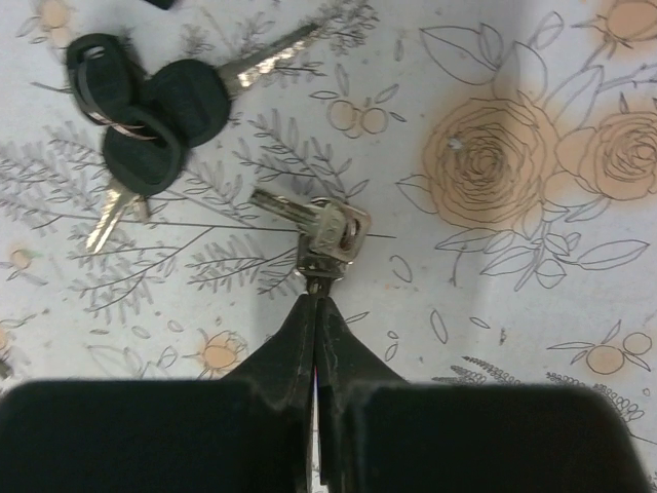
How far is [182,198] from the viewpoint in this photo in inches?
6.21

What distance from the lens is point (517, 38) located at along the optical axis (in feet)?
0.428

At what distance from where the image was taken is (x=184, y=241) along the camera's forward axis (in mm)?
162

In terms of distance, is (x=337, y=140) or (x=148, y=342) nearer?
(x=337, y=140)

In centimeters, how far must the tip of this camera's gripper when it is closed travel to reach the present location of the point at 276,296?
1.9

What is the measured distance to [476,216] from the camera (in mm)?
144

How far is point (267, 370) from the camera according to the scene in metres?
0.084

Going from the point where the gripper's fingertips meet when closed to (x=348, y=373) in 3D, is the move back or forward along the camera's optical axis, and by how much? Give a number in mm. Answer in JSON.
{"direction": "back", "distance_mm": 66}

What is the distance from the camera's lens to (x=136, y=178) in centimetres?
14.8

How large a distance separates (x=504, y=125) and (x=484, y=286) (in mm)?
52

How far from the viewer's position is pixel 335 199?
0.149 metres

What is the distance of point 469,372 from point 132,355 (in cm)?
13.1

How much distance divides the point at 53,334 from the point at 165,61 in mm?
120

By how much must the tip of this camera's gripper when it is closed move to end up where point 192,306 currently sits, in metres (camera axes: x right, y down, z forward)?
(-0.048, 0.003, 0.018)

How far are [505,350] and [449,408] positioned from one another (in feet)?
0.436

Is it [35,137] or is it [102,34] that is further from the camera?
[35,137]

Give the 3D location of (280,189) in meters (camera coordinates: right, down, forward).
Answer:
(-0.016, -0.019, 0.152)

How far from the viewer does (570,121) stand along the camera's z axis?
0.438 feet

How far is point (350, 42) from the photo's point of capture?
13.8 cm

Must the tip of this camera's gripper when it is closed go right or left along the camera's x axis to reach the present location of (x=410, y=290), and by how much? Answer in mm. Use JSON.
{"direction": "right", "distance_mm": 32}

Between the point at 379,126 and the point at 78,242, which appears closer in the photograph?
the point at 379,126

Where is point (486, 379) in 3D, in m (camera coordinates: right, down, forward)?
(0.056, 0.047, 0.157)

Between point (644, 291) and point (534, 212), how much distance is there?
4.3 centimetres

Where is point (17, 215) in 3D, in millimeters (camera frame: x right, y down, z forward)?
(-122, -12, 170)
